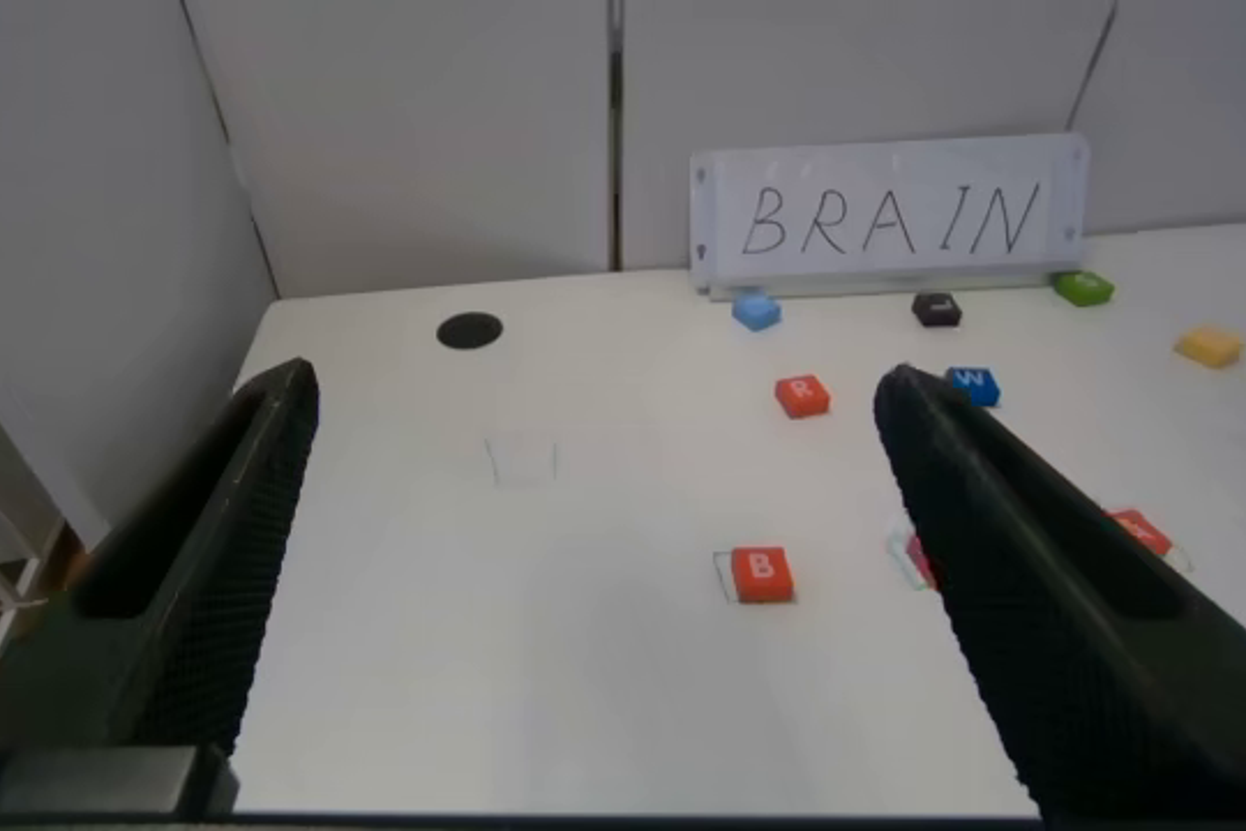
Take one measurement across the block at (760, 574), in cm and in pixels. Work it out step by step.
Physical size ≈ 3.3 cm
Opposite edges: (732, 574), (790, 574)
Size in pixels = 790 - 732 = 58 px
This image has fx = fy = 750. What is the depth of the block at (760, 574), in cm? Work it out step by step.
Depth = focal length × physical size / size in pixels = 750 × 3.3 / 58 = 42.7 cm
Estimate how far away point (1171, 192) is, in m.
0.70
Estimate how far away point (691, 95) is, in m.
0.63
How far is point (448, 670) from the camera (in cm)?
41.5
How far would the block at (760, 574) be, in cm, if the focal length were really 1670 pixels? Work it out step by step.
Depth = focal length × physical size / size in pixels = 1670 × 3.3 / 58 = 95.0 cm
